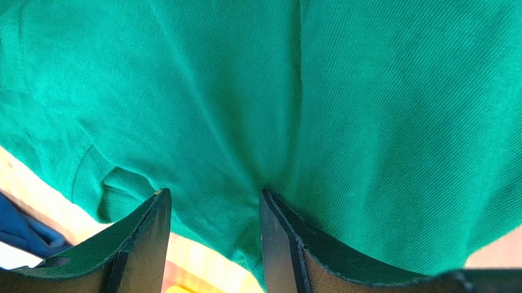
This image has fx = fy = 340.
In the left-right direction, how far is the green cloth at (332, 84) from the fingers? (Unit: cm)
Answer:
right: 3.7
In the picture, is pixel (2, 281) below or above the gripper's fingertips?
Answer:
below
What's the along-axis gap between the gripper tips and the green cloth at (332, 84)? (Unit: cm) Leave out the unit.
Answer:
0.5
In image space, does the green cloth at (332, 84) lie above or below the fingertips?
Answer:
above
